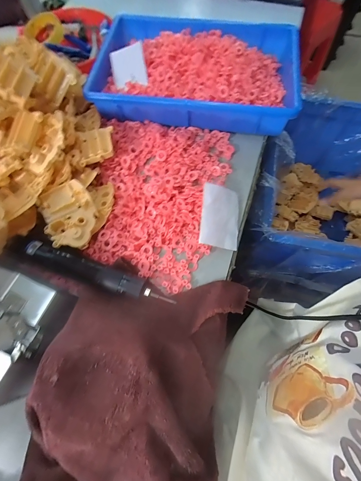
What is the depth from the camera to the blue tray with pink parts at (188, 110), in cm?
43.5
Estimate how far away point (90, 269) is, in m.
0.297
